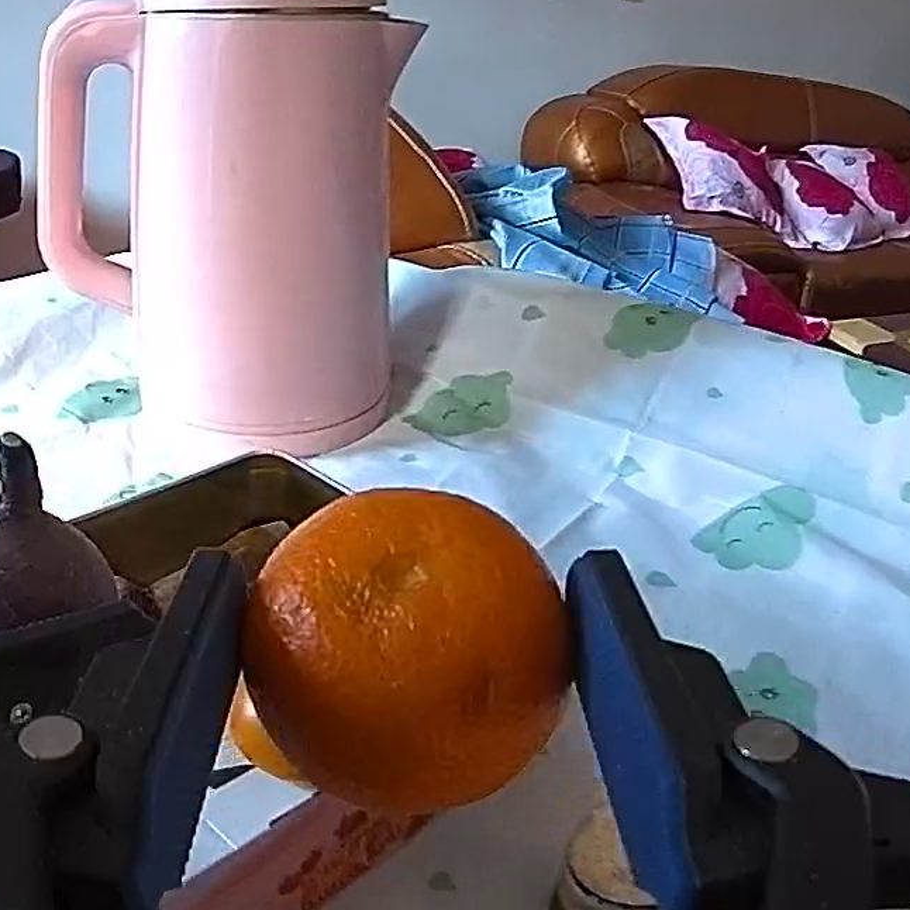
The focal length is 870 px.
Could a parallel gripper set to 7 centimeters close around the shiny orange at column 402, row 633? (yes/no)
Yes.
